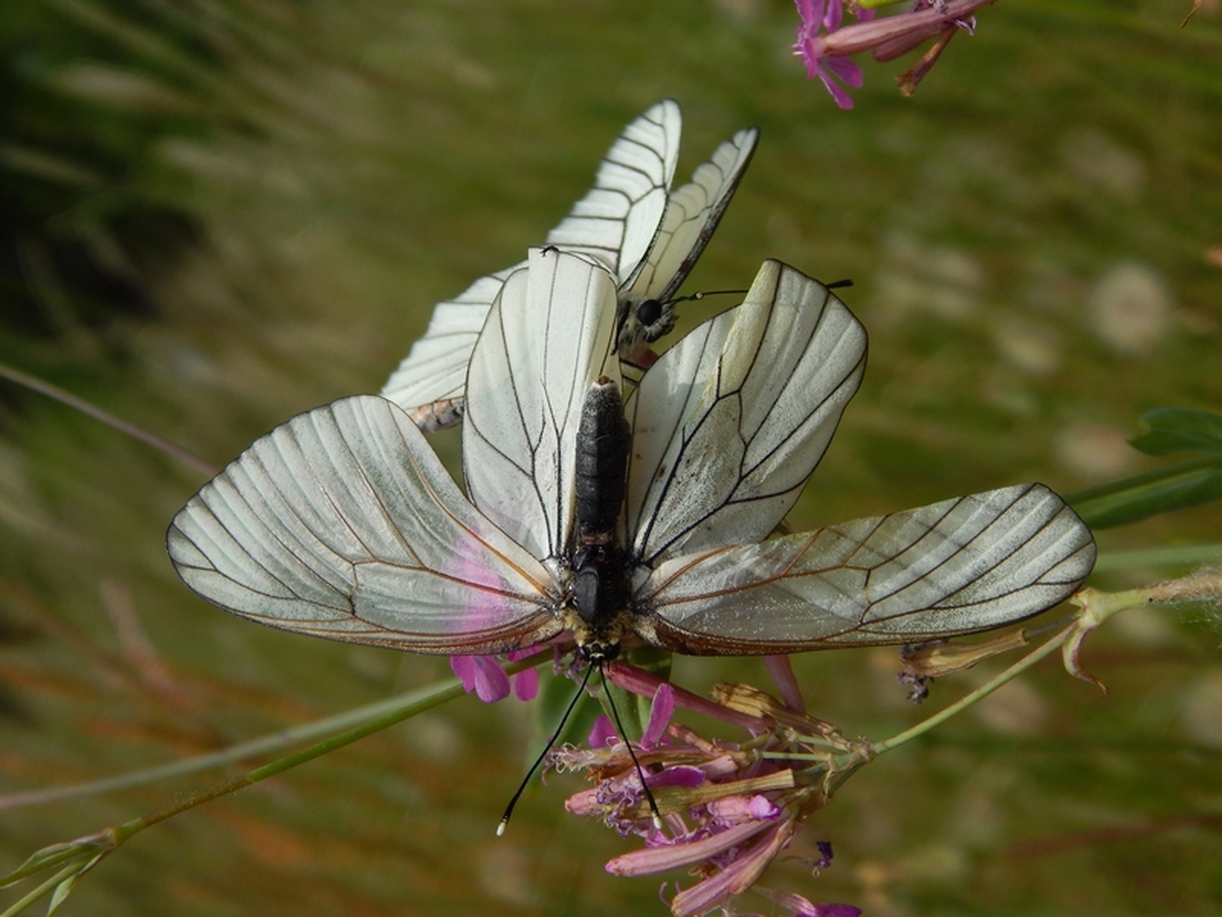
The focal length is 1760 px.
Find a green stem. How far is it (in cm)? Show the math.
Position in the image: (973, 696)
Opposite edges: (874, 755), (1073, 631)
Size in pixels = √((1073 − 874)² + (755 − 631)²) = 234 px
Physical size ≈ 1.4 cm
Depth = focal length × physical size / size in pixels = 1760 × 1.4 / 234 = 10.5 cm
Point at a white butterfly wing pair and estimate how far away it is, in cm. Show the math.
Position in the image: (688, 495)
Opposite edges: (191, 503), (1070, 511)
Size in pixels = √((1070 − 191)² + (511 − 503)²) = 879 px
Physical size ≈ 6.0 cm
Depth = focal length × physical size / size in pixels = 1760 × 6.0 / 879 = 12.0 cm
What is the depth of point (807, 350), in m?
0.117
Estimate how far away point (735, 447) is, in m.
0.119
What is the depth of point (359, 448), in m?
0.123
